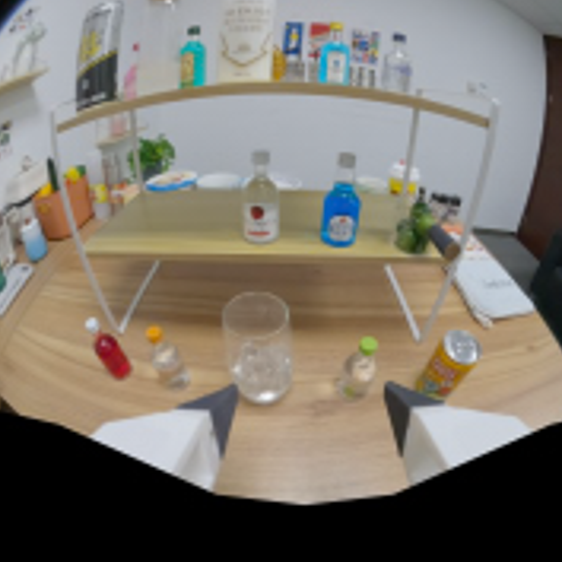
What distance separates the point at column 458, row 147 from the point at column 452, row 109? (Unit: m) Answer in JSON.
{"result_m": 2.253}

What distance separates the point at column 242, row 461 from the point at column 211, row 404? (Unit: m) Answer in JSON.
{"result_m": 0.213}

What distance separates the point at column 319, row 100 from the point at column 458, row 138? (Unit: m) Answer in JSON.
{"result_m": 1.207}

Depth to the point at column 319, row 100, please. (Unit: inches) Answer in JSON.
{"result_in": 64.8}

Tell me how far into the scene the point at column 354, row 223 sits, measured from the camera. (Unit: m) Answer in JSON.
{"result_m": 0.282}

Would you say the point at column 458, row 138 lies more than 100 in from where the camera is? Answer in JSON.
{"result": false}

